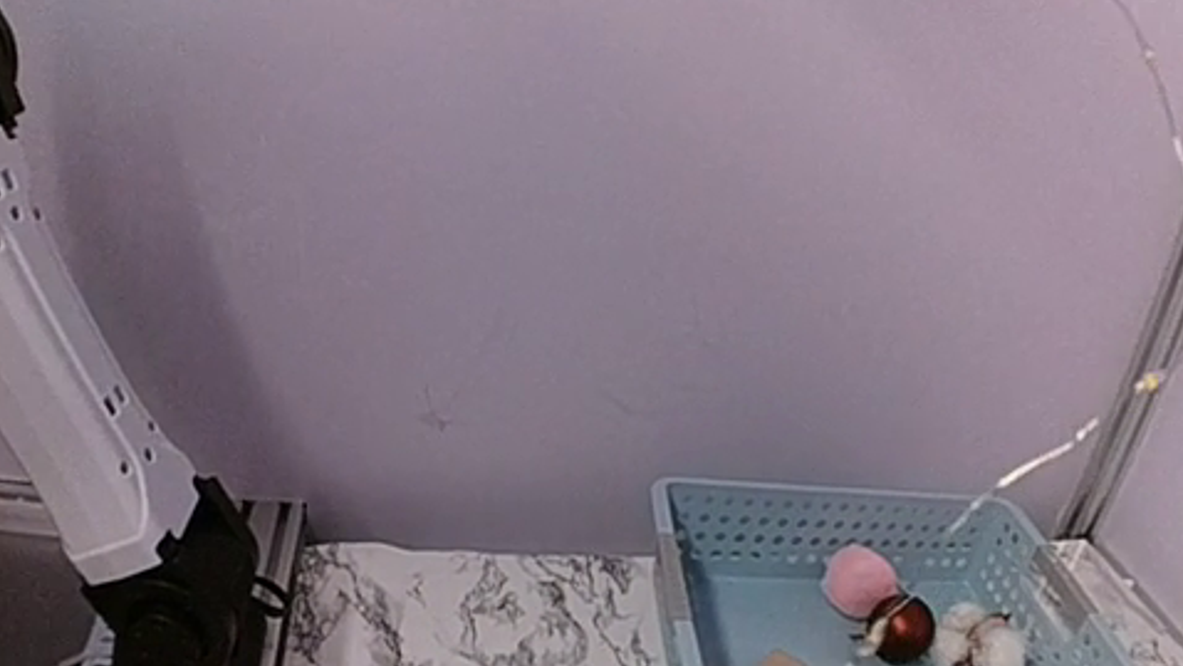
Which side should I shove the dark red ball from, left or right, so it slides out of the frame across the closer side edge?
Left
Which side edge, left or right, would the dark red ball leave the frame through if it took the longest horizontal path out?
Left
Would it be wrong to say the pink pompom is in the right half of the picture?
No
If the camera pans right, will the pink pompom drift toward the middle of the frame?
Yes
